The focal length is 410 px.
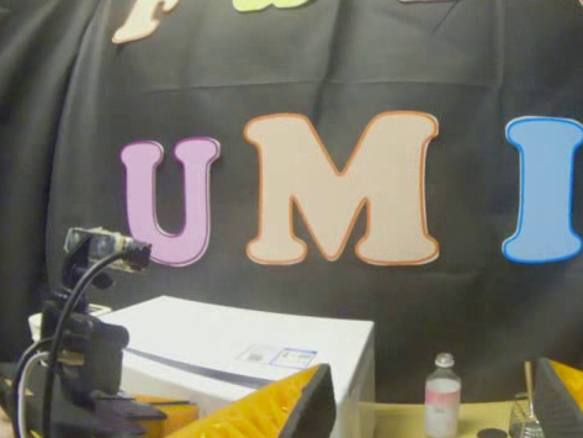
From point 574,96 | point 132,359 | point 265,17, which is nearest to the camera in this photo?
point 132,359

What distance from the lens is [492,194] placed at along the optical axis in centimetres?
62.0

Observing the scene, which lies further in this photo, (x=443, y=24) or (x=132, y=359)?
(x=443, y=24)

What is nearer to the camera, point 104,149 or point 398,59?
point 398,59

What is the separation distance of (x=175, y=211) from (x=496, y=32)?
0.77m

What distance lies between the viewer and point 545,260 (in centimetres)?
59.2

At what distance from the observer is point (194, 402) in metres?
0.39

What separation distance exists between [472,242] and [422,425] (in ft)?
1.32

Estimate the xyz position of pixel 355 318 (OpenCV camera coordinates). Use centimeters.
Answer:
(11.1, 21.1, 70.8)

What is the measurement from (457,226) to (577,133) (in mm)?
304

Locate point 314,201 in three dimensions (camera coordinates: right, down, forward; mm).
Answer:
(43, -35, 721)

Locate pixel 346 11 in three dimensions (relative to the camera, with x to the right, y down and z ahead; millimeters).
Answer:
(81, -482, 708)

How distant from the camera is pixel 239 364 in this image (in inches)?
17.70

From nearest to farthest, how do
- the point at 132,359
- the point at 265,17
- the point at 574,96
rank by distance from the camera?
the point at 132,359 → the point at 574,96 → the point at 265,17

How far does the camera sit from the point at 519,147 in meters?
0.60

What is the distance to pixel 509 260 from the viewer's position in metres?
0.61

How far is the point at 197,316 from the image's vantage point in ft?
2.13

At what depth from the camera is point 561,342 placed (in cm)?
58.4

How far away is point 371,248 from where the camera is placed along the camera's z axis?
0.69 meters

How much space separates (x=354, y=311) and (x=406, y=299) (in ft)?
0.33

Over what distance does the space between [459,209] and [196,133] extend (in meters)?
0.56

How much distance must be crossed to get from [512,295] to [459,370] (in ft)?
0.66

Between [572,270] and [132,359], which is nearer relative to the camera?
[132,359]
